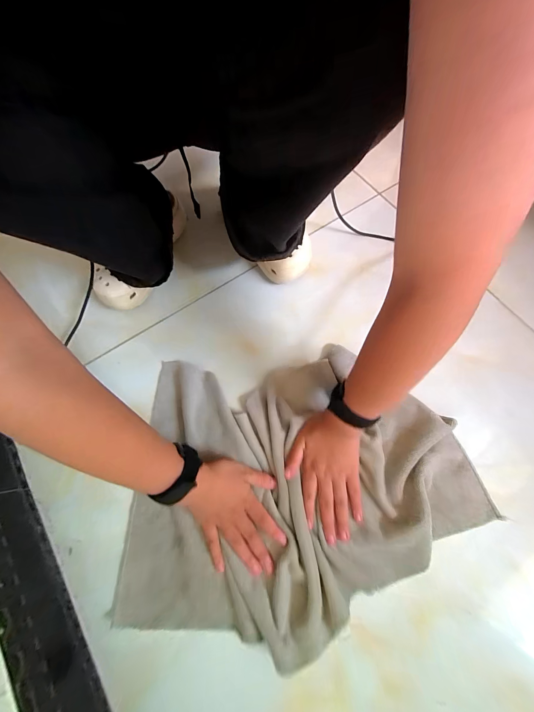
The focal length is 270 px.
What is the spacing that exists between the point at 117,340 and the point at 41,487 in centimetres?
23.8

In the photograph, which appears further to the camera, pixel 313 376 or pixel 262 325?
pixel 262 325

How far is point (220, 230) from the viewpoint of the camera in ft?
1.769

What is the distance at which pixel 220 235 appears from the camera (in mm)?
539

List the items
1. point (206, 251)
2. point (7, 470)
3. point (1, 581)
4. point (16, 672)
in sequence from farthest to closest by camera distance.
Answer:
1. point (206, 251)
2. point (7, 470)
3. point (1, 581)
4. point (16, 672)

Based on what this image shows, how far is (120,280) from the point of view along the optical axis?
43.9 cm

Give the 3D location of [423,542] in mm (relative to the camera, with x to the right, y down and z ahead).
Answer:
(199, 236, 345)

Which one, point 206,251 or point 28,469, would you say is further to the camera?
point 206,251

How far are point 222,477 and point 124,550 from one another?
18.5cm

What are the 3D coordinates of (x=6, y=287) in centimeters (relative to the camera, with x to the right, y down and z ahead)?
(-16.3, -4.3, 17.0)

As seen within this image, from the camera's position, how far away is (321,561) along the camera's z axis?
0.347 meters

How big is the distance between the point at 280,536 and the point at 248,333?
1.000 feet

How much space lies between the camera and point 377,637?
33.6 cm

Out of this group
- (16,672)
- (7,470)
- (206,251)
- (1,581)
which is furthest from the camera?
(206,251)

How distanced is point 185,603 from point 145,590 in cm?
5.3

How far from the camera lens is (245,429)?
404 mm

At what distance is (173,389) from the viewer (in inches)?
17.06

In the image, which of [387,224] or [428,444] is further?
[387,224]

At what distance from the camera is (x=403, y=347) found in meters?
0.240

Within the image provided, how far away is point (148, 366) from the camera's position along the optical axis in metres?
0.466

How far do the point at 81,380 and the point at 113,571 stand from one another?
1.015 ft

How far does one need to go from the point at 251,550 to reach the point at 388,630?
0.194 m

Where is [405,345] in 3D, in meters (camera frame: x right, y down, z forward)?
(0.121, -0.010, 0.237)
